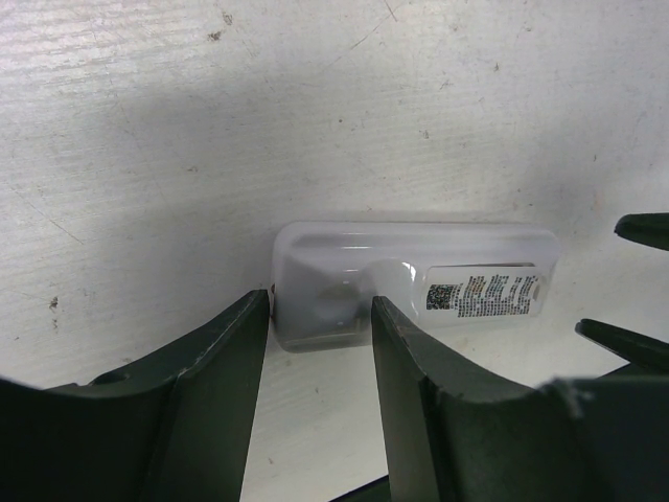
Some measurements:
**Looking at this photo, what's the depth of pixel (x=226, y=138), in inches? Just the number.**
5.2

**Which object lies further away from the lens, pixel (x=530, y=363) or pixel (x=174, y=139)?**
pixel (x=530, y=363)

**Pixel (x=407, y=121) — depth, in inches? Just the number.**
6.1

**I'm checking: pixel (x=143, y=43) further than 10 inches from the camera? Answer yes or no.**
no

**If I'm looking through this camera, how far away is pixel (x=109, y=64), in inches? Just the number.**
4.5

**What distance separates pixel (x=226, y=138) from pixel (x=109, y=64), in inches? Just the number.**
1.5

